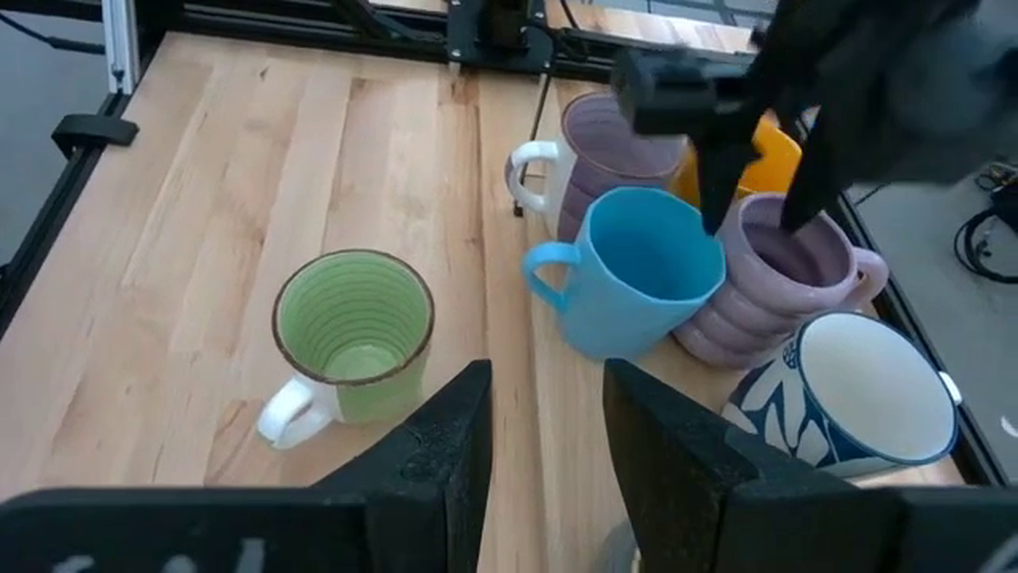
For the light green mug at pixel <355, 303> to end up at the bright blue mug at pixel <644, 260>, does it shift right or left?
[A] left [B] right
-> [B]
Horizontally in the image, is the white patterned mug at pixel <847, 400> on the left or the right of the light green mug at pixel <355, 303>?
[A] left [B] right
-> [B]
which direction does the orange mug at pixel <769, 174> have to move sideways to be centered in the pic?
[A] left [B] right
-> [A]
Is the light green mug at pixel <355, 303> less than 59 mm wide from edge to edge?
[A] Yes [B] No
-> [B]
